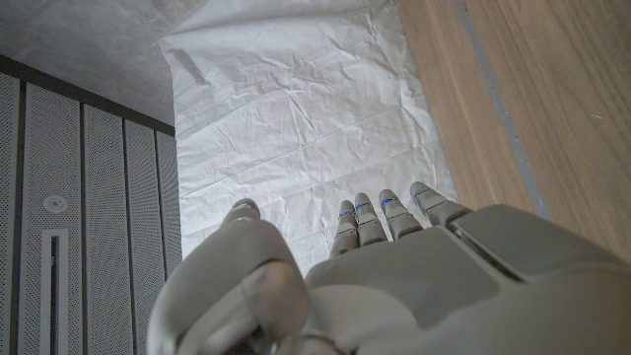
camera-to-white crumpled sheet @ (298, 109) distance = 66.5 cm
